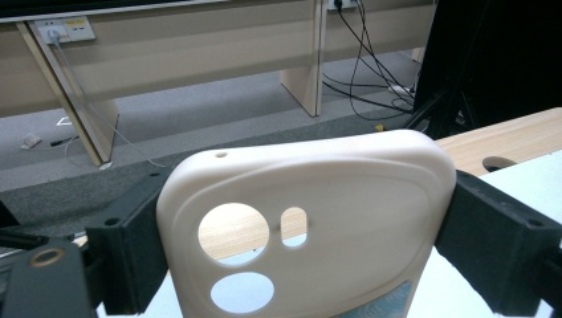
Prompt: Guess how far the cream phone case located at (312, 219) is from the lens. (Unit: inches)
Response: 3.1

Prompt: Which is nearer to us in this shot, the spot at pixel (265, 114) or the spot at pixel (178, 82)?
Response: spot at pixel (178, 82)

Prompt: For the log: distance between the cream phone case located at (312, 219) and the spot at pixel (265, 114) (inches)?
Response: 71.3

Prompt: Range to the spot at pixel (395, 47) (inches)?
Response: 65.5

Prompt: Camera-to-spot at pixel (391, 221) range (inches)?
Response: 3.3

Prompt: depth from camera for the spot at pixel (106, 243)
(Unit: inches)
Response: 2.5

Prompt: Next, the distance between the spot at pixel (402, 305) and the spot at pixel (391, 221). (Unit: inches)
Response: 1.4

